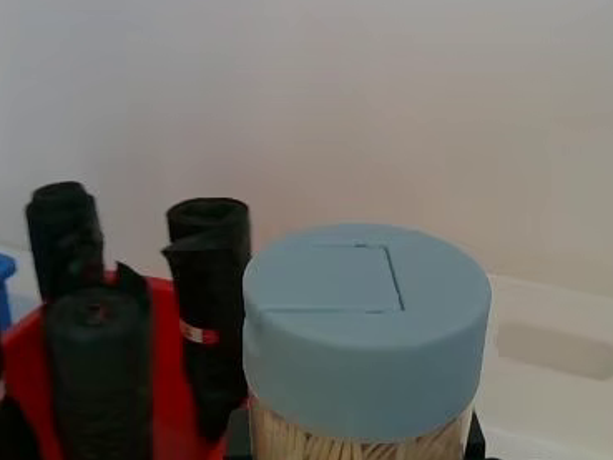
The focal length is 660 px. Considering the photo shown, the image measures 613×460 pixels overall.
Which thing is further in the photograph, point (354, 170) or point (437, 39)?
point (354, 170)

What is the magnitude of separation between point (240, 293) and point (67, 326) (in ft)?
0.400

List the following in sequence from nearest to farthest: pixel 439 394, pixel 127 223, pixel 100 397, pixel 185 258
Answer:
pixel 439 394, pixel 100 397, pixel 185 258, pixel 127 223

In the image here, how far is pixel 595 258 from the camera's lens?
0.449 m

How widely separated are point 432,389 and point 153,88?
1.513ft

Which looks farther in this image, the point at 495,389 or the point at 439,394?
the point at 495,389

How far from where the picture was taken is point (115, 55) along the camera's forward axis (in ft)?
1.713

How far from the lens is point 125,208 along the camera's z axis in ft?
1.917

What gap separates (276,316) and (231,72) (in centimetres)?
41.0

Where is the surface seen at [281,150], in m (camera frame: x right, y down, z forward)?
(-0.019, -0.061, 0.505)

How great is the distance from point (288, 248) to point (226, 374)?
0.925 feet

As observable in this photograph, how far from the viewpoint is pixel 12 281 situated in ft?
2.000

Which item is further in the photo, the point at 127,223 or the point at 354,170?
the point at 127,223

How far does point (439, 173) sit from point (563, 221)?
0.304ft

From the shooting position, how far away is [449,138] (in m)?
0.452

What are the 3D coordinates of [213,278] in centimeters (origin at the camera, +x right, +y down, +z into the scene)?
(-5.1, 2.7, 36.5)

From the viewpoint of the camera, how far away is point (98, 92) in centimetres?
54.2

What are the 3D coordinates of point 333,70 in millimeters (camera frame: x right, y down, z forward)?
(19, -113, 463)

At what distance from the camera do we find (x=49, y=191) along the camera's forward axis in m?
0.391

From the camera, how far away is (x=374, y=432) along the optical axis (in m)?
0.107

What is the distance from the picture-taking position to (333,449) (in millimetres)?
110

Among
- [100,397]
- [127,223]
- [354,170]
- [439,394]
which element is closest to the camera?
[439,394]

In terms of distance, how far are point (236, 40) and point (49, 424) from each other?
29.5 centimetres
